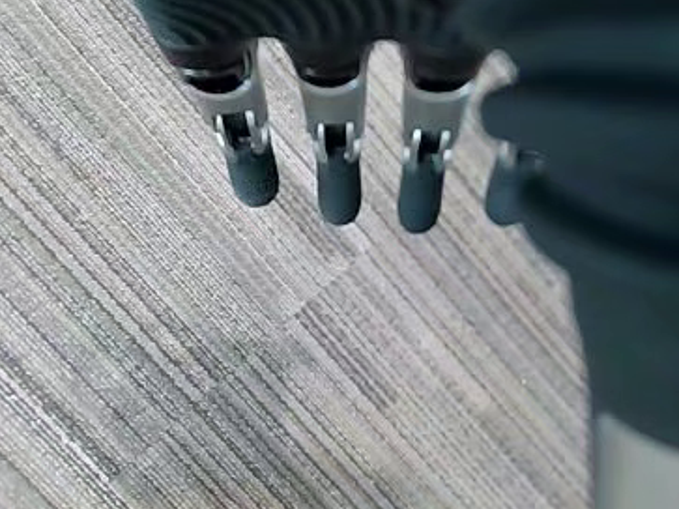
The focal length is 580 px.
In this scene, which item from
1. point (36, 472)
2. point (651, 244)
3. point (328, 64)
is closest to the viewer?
point (651, 244)

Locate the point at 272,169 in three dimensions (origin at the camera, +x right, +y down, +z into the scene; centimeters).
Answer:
(-2.1, -2.7, 19.6)

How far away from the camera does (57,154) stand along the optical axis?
491 millimetres

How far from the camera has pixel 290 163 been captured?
1.685ft

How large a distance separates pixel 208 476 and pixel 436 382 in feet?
0.638

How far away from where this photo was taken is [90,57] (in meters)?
0.509

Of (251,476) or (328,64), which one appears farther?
(251,476)

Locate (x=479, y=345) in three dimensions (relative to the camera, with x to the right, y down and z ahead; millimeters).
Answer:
(124, 80, 501)

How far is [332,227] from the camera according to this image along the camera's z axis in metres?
0.506

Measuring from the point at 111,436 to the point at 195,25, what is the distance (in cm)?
41.8

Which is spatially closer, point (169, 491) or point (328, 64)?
point (328, 64)

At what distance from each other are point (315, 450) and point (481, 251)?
0.225 metres

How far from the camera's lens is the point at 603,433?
6.4 centimetres

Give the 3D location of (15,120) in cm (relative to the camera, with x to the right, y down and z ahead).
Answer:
(-23.8, -9.8, 49.2)

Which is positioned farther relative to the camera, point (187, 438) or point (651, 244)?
point (187, 438)

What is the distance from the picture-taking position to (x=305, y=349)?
1.587 feet

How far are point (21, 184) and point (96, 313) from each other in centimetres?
11.0

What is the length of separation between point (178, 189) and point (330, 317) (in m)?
0.157

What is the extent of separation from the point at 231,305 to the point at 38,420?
154mm

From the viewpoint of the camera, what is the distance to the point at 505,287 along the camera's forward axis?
517 millimetres

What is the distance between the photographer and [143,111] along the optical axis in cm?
50.7

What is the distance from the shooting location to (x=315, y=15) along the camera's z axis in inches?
3.44

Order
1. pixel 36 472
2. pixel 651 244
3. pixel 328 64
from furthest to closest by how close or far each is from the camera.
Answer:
pixel 36 472 → pixel 328 64 → pixel 651 244
